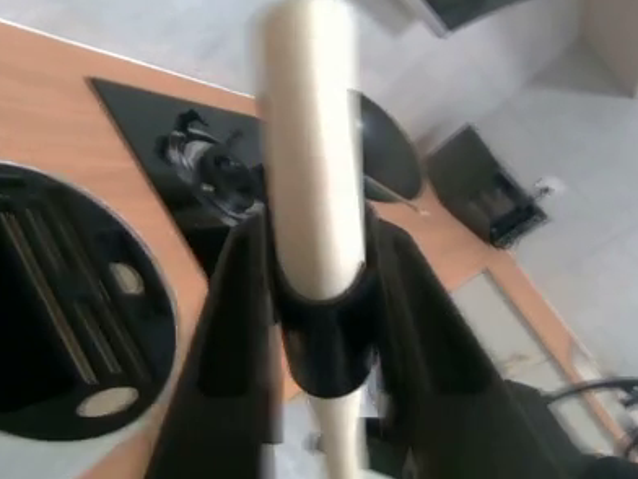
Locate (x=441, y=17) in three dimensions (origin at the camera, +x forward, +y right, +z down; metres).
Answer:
(1.092, 0.243, -0.444)

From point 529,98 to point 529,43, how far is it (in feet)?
1.553

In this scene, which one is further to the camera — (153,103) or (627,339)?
(627,339)

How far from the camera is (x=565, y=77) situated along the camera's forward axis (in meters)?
2.176

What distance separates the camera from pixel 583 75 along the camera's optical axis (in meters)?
2.152

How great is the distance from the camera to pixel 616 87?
83.31 inches

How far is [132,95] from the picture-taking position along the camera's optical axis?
2.570 ft

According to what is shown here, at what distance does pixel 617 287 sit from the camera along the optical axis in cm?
217.3

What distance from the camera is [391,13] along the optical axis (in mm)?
1148

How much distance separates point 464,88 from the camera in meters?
1.854

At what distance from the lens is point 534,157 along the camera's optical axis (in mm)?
2246

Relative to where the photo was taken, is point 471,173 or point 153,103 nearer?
point 153,103

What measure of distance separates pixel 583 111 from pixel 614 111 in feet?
0.348

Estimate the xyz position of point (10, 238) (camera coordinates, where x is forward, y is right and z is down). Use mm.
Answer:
(215, -131, 0)

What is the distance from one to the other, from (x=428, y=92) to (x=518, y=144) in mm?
766

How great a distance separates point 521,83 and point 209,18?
5.504 ft

